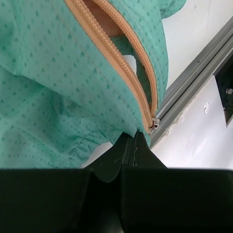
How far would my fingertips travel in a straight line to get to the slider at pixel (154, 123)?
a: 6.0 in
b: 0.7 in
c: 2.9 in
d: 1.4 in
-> b
